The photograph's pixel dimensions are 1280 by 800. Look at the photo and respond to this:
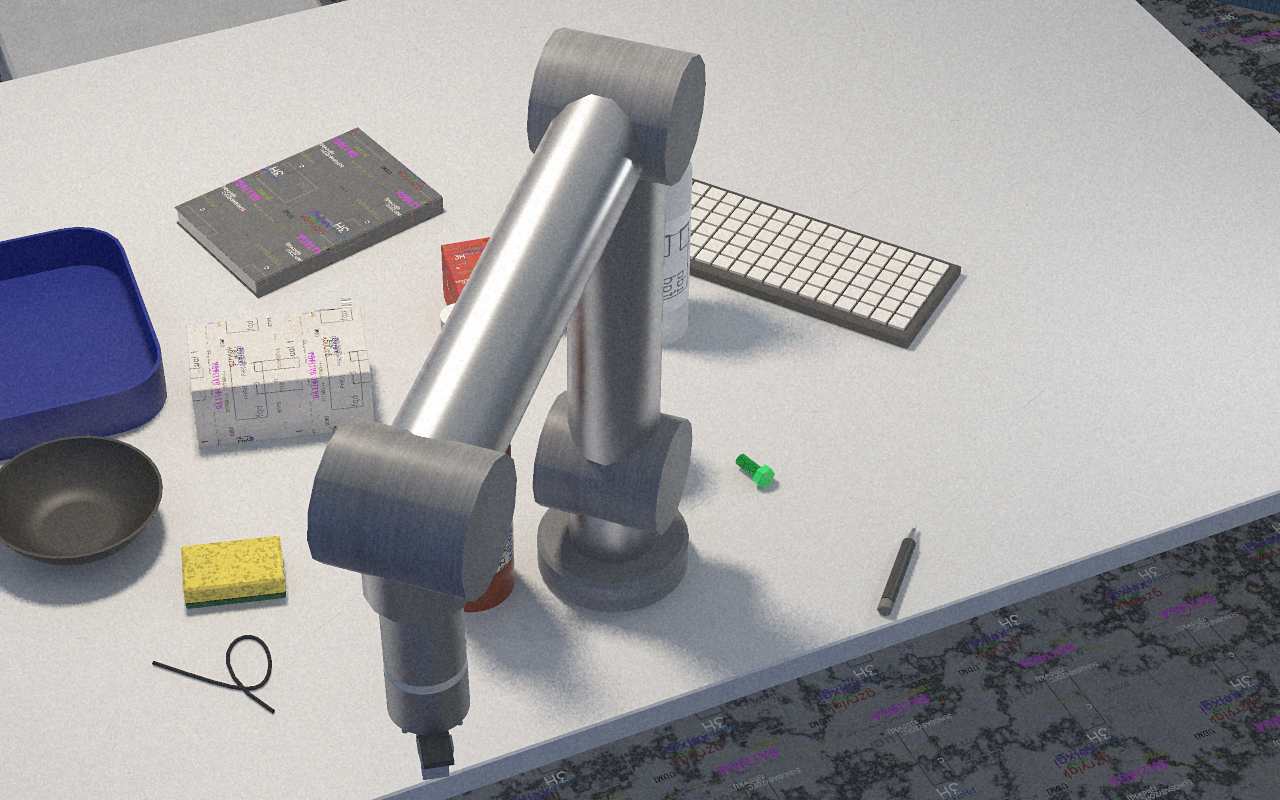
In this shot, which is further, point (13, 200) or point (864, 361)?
point (13, 200)

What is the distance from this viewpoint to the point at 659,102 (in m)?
1.940

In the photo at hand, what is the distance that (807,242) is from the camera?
262.8cm

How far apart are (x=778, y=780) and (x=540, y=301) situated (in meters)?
1.527

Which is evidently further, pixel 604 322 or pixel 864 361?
pixel 864 361

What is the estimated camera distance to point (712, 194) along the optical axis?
2.685 m

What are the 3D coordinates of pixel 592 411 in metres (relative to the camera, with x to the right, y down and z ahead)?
(-0.039, 0.009, 2.154)

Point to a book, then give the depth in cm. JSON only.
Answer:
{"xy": [308, 211], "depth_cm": 265.1}

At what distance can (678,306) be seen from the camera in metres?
2.512

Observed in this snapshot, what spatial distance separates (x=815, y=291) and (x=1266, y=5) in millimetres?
2224

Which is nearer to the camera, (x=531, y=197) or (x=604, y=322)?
(x=531, y=197)

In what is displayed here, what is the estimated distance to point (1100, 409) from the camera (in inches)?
97.26

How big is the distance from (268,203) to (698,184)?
1.434ft

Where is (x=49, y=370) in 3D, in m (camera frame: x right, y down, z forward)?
(-0.558, -0.028, 2.492)

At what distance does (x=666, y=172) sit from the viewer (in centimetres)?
196.5

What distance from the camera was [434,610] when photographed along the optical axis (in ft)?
5.785

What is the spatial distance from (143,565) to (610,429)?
0.451 metres

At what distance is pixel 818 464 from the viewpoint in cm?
241.0
